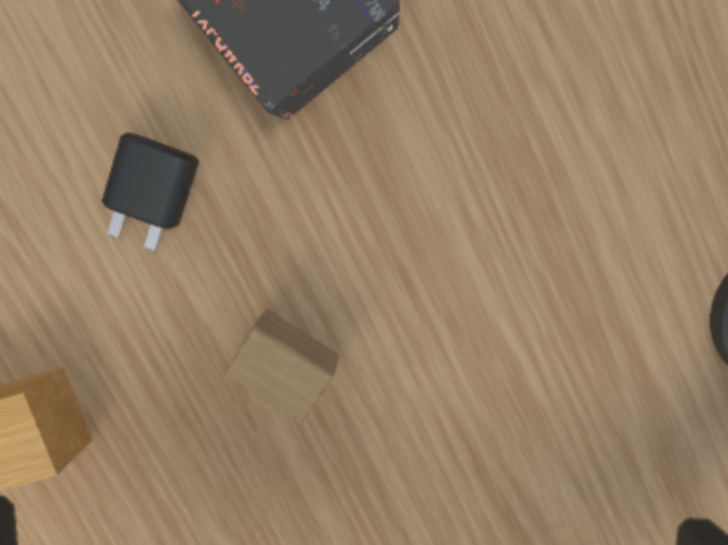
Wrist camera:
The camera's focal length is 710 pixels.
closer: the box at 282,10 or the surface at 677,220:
the box at 282,10
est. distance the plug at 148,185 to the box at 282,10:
12.7 centimetres
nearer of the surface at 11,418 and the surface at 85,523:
the surface at 11,418
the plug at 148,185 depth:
40.0 centimetres
